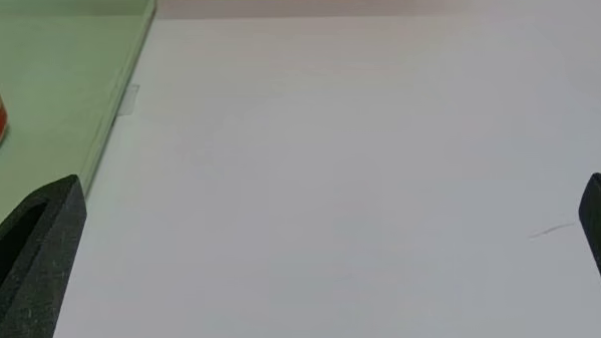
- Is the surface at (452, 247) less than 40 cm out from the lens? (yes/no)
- yes
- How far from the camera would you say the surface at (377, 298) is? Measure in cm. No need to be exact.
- 24 cm
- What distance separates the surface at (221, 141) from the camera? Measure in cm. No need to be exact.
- 32 cm
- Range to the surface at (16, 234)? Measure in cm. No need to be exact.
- 10 cm
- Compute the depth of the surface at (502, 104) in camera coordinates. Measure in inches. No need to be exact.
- 14 in
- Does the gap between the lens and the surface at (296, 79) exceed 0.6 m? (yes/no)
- no
